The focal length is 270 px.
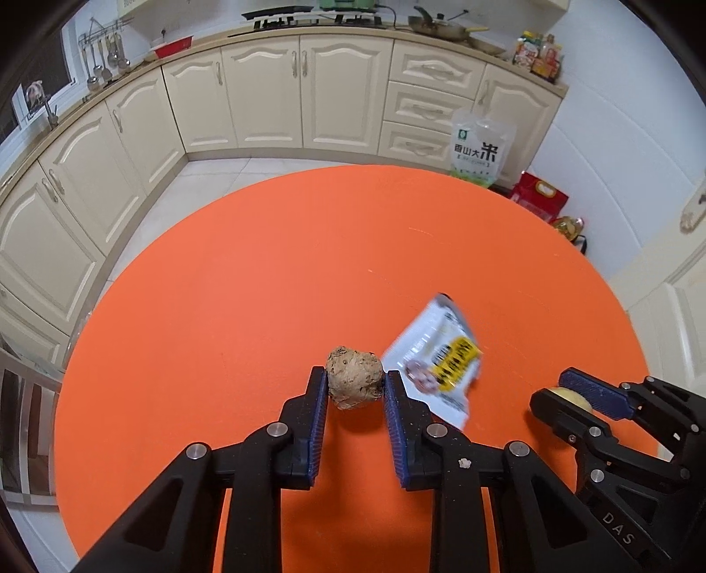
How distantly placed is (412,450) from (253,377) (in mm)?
90

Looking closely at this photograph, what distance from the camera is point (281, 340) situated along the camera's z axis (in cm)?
14.1

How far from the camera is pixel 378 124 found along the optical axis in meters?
1.098

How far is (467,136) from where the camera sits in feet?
3.207

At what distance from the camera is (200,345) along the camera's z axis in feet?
0.446

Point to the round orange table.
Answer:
(247, 282)

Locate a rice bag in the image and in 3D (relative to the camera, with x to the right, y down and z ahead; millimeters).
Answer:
[479,150], at (560, -711, 1011)

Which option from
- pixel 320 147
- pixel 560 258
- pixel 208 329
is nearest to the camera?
pixel 208 329

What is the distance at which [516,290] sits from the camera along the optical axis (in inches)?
6.57

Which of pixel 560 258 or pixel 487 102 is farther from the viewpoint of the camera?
pixel 487 102

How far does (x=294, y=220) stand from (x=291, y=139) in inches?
52.72

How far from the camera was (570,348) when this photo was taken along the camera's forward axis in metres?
0.150

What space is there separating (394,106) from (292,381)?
129.7cm

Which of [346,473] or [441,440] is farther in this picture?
[346,473]

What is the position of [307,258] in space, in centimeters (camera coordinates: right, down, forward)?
(-2.9, -3.1, 16.7)

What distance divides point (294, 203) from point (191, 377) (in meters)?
0.138

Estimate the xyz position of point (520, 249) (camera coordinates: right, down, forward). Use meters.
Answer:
(0.130, -0.046, 0.187)

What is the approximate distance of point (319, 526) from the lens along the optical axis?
0.097 m

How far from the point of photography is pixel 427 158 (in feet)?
3.978
